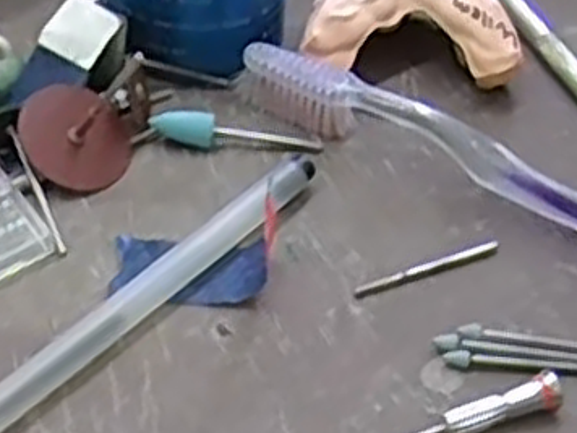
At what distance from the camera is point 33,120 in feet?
0.98

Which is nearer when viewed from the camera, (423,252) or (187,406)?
(187,406)

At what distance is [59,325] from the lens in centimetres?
26.9

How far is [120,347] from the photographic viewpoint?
10.42 inches

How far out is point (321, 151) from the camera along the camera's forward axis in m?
0.32

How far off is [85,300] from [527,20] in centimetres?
18.3

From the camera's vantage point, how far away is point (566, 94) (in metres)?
0.35

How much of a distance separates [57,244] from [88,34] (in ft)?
0.23

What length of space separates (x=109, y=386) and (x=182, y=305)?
3.0cm

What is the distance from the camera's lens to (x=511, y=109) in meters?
0.34

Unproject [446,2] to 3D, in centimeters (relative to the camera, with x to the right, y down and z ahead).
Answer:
(4.9, -6.7, 33.7)

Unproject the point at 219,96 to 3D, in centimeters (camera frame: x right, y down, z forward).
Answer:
(-2.1, -3.7, 33.5)

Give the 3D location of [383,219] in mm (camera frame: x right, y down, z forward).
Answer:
(27, 1, 301)

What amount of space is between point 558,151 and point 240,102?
9.9 centimetres

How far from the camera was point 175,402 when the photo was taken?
0.25 metres

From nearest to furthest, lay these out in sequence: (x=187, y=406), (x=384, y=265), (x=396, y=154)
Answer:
1. (x=187, y=406)
2. (x=384, y=265)
3. (x=396, y=154)

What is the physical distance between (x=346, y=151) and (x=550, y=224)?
63mm

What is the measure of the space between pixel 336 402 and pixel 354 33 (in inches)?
4.98

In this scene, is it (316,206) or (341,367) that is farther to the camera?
(316,206)

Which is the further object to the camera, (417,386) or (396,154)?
(396,154)

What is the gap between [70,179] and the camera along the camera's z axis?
0.979 ft

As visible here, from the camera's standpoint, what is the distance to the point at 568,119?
0.34m

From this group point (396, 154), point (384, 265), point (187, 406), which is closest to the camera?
point (187, 406)
